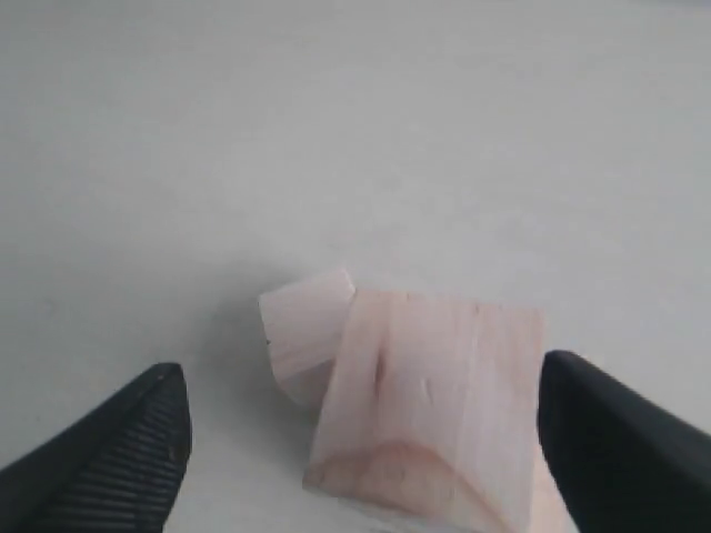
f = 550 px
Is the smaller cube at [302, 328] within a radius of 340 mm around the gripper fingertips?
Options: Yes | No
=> Yes
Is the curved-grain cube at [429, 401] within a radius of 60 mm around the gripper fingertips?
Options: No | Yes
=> Yes
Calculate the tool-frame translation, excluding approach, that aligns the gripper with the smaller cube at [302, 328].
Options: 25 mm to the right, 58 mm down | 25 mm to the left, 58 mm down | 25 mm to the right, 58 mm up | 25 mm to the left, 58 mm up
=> 25 mm to the left, 58 mm down
